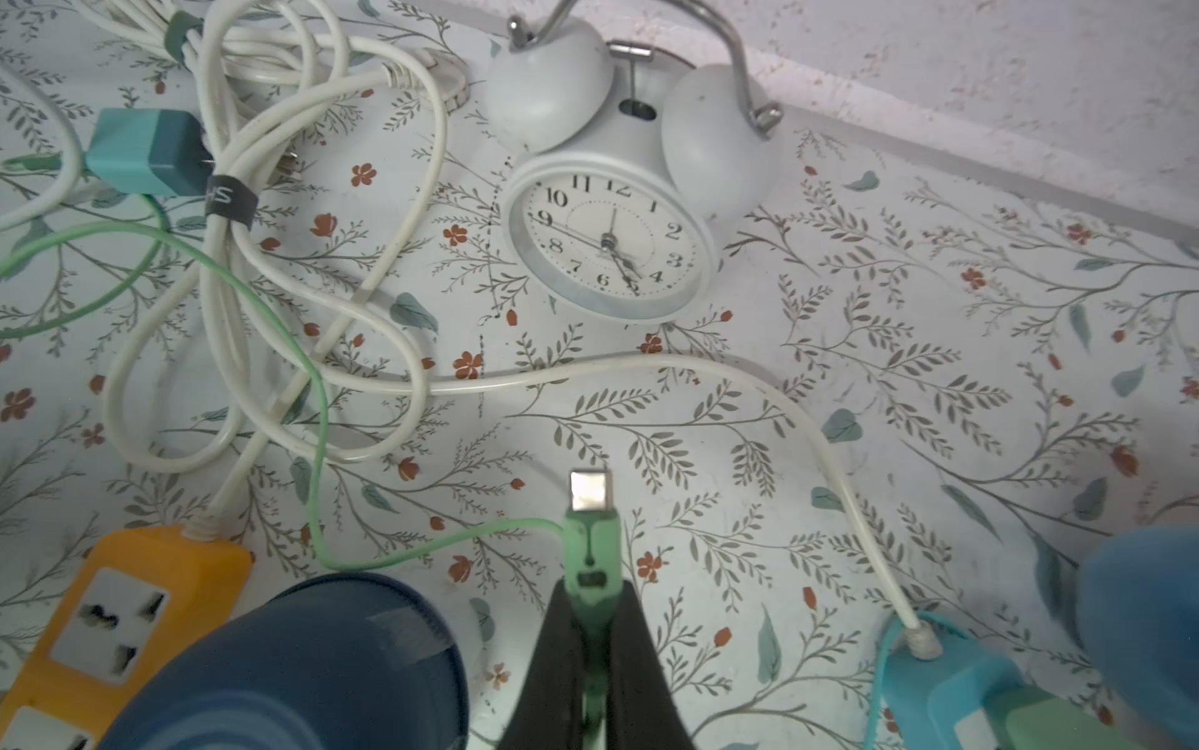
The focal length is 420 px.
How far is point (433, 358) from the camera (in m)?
0.244
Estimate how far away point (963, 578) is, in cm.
22.7
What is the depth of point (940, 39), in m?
0.282
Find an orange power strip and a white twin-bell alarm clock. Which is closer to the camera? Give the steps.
Orange power strip: at (156, 589), depth ≈ 17.8 cm
White twin-bell alarm clock: at (639, 136), depth ≈ 15.3 cm
Depths: 15.3 < 17.8
Answer: white twin-bell alarm clock
